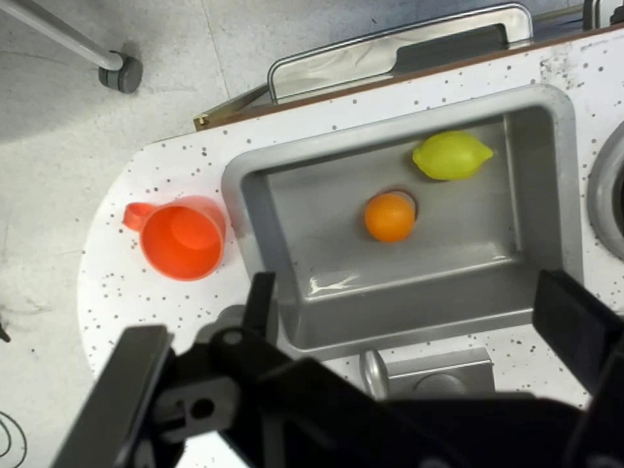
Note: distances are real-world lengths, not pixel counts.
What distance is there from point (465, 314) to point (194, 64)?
66.8cm

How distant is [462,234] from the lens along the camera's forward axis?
0.400m

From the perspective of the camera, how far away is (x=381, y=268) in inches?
16.51

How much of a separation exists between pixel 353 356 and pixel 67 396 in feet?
3.229

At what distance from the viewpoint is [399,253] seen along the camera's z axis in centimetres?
41.2

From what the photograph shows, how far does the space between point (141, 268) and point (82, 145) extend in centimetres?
61.2

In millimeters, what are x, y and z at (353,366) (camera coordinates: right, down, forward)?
(33, 105, 379)

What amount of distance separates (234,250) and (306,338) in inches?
3.60

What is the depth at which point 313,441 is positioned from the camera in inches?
3.25

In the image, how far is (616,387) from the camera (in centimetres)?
8.7

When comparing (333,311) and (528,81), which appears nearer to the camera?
(528,81)

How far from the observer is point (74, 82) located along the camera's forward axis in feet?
2.800

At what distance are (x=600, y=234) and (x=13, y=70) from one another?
0.938 m

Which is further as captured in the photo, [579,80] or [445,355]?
[445,355]

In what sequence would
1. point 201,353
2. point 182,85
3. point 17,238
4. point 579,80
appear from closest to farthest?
point 201,353 → point 579,80 → point 182,85 → point 17,238

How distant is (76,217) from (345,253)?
0.720 meters

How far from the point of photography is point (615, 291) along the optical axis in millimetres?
342

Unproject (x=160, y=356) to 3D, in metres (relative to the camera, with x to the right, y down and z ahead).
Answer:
(-0.032, 0.026, 0.104)

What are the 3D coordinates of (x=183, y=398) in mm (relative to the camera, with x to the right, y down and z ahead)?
(-30, 38, 112)

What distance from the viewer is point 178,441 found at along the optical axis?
112mm

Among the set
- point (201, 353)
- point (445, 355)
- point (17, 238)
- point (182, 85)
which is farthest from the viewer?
point (17, 238)

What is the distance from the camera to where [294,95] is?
0.456 metres
